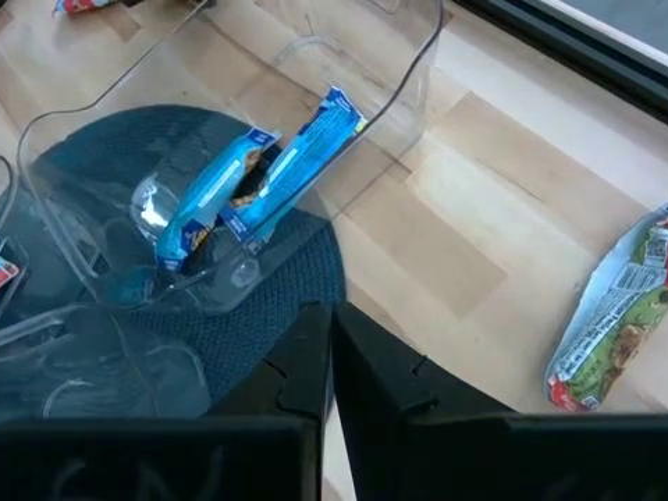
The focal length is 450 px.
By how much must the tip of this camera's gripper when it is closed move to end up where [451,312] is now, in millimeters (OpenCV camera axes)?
(75, 22, 193)

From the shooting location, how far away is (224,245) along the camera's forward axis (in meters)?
0.34

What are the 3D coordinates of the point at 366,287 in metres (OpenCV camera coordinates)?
(0.022, 0.026, 0.319)

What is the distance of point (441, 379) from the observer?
7.0 centimetres

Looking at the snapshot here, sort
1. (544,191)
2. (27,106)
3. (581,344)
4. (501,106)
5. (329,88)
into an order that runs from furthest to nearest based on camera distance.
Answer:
(27,106)
(329,88)
(501,106)
(544,191)
(581,344)

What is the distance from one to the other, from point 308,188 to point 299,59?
0.13 meters

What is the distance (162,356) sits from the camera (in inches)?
13.11

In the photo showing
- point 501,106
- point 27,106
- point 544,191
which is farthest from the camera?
point 27,106

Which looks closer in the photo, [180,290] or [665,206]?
[665,206]

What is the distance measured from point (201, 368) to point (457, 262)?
0.20 metres

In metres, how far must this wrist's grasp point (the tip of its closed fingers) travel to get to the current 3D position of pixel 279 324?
0.22

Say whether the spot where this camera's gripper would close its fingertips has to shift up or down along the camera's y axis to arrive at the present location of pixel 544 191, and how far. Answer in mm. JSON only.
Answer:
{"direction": "up", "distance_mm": 57}

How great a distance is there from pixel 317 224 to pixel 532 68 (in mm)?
190

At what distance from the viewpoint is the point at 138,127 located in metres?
0.40

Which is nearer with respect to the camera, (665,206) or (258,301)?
(665,206)

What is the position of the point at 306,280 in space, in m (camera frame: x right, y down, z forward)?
(-0.020, 0.021, 0.326)

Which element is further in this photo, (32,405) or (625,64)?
(32,405)

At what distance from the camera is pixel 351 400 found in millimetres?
87

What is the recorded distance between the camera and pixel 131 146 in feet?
1.30

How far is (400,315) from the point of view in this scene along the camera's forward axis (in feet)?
1.01

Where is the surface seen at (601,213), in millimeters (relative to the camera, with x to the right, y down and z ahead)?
(168, -23, 300)

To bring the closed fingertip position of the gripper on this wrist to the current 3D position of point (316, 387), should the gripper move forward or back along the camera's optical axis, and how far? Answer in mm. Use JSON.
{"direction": "back", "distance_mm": 44}

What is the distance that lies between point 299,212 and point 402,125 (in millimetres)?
102

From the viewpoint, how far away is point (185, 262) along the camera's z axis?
331 millimetres

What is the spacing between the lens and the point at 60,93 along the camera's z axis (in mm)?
440

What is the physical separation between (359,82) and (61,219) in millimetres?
244

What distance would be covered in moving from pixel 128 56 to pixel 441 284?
0.37m
